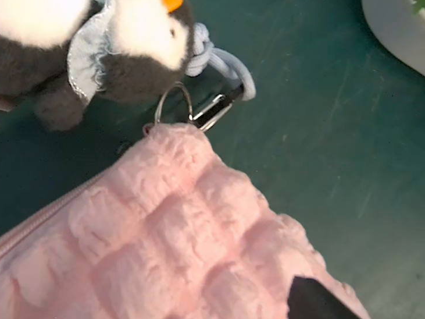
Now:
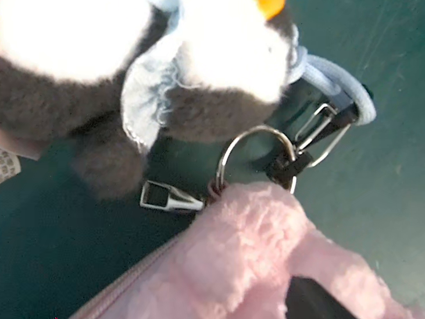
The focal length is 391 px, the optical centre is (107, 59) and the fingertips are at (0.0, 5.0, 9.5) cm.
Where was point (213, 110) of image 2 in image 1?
[131, 70]
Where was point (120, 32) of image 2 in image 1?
[67, 13]
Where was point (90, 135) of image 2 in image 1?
[47, 87]
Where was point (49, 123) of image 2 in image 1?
[17, 77]
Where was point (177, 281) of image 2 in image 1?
[109, 190]
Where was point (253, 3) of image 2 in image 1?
out of view
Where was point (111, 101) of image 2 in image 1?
[61, 63]
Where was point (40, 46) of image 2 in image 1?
[13, 21]
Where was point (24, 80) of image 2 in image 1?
[1, 43]
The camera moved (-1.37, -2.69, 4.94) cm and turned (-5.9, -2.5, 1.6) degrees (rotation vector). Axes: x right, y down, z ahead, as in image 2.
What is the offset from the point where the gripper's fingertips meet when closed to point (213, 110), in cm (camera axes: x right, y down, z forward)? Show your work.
Same point in image 1: (131, 70)
Lens distortion: small
Corrected for the turn = (131, 70) rotated by (5.9, 2.5, -1.6) degrees = (148, 29)
Parallax in y = 29 - 110 = -81 px
Pixels from centre = 29 - 59 = -30 px
Depth = (focal length · move down - pixels from centre · move ahead) / parallax = (391 · (-2.69) - (-30) · 4.94) / (-81) = (-1051.79 - (-148.2)) / (-81) = -903.59 / (-81) = 11.2 cm
Right of the camera = (x - centre x) · depth / focal length = (213 - 107) · 11.2 / 391 = 3.0 cm
Down from the camera = (y - centre y) · depth / focal length = (110 - 59) · 11.2 / 391 = 1.5 cm
From the fingertips = (right, down, depth) - fingertips = (3.0, 1.5, 11.2) - (0.0, 5.0, 9.5) = (3.0, -3.5, 1.7) cm
Would closing now pinch that exact spot? no
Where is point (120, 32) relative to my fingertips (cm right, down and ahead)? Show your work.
Same point in image 1: (67, 13)
Lens distortion: small
Corrected for the turn = (67, 13) rotated by (5.9, 2.5, -1.6) degrees = (82, -27)
Parallax in y = -27 - 32 = -59 px
Pixels from centre = -27 - 59 = -86 px
Depth = (focal length · move down - pixels from centre · move ahead) / parallax = (391 · (-2.69) - (-86) · 4.94) / (-59) = (-1051.79 - (-424.84)) / (-59) = -626.95 / (-59) = 10.6 cm
Right of the camera = (x - centre x) · depth / focal length = (120 - 107) · 10.6 / 391 = 0.4 cm
Down from the camera = (y - centre y) · depth / focal length = (32 - 59) · 10.6 / 391 = -0.7 cm
From the fingertips = (right, down, depth) - fingertips = (0.4, -0.7, 10.6) - (0.0, 5.0, 9.5) = (0.4, -5.7, 1.1) cm
Would closing now pinch that exact spot? no
